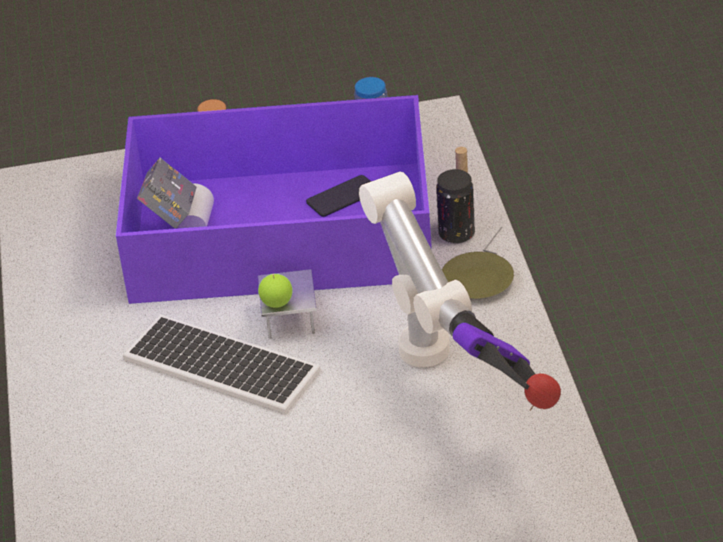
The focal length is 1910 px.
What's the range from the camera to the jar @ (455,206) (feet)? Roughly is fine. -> It's 12 ft away.
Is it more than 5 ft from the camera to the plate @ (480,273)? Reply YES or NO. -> YES
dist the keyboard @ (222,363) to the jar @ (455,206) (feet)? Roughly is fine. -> Roughly 2 ft.
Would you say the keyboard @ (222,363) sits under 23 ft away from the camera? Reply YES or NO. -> YES
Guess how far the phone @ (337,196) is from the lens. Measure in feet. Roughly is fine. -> Close to 13 ft.
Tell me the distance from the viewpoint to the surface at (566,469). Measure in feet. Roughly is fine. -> 11 ft, roughly.
